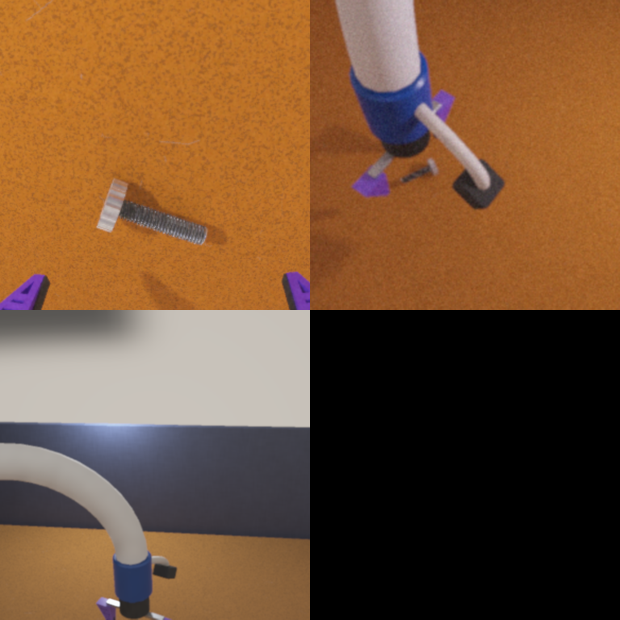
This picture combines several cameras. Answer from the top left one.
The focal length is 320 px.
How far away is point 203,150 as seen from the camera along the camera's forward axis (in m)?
0.140

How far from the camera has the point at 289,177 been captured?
5.64 inches

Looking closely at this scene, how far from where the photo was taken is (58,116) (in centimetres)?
13.7

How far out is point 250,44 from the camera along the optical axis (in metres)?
0.115

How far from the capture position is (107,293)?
196 millimetres

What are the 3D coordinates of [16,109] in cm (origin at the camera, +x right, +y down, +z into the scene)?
(-6.4, -2.1, 13.6)

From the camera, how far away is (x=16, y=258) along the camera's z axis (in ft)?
0.613

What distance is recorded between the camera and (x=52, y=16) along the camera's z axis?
11.5 centimetres

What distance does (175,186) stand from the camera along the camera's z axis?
0.150m

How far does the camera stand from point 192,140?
0.138 meters
